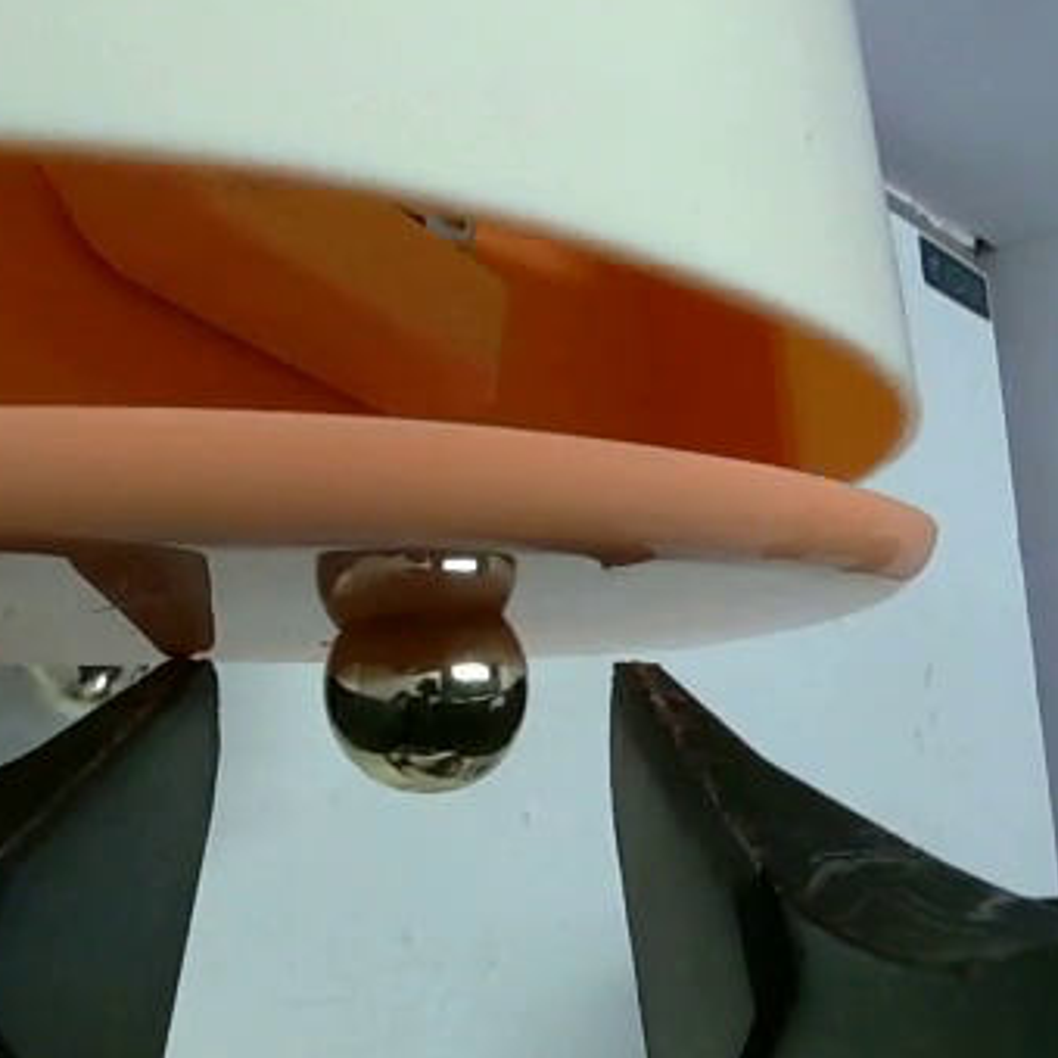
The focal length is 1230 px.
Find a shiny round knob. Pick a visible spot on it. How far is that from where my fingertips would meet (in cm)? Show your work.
Where the fingertips would meet: pixel (408, 688), depth ≈ 14.9 cm
Shiny round knob: pixel (424, 695), depth ≈ 11.9 cm
Forward = object depth − fingertip depth = 11.9 − 14.9 = -3.0 cm
Right of the fingertips ≈ 0.3 cm
Down from the fingertips ≈ -0.3 cm
Total distance = √(forward² + right² + down²) = √((-3.0)² + 0.3² + (-0.3)²) = 3.0 cm
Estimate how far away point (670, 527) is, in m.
0.099
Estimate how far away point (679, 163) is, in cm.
10.7
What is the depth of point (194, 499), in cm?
8.0
